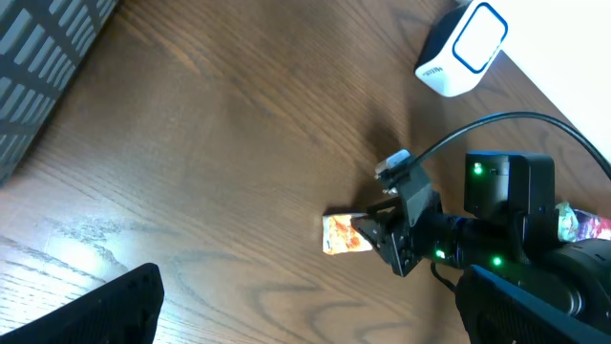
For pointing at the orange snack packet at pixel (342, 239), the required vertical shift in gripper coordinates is down.
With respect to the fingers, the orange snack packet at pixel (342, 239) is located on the right.
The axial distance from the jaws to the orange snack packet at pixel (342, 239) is 28.4cm.
